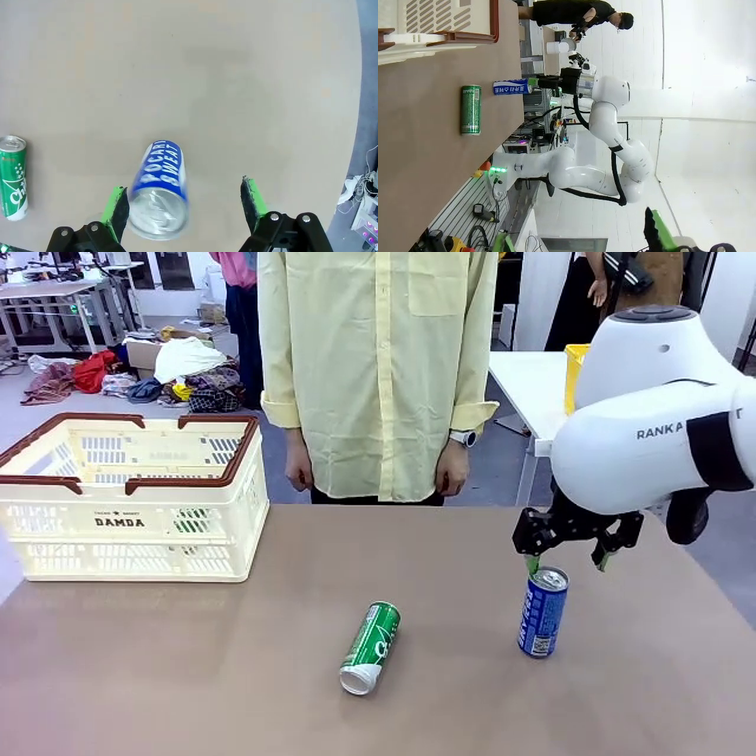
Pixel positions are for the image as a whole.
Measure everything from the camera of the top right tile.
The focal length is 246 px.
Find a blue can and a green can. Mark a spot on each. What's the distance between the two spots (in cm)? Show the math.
Blue can: pixel (511, 88), depth ≈ 81.2 cm
Green can: pixel (470, 109), depth ≈ 60.9 cm
Difference across the image ≈ 13.1 cm
Depth difference = 81.2 - 60.9 = 20.3 cm
Distance = √(difference across the image² + depth difference²) = √(13.1² + 20.3²) = 24.2 cm
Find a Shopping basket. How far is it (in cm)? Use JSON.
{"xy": [473, 37], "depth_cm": 26.6}
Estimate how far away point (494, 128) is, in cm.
85.2
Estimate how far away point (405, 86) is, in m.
0.390
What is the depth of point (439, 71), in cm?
49.9
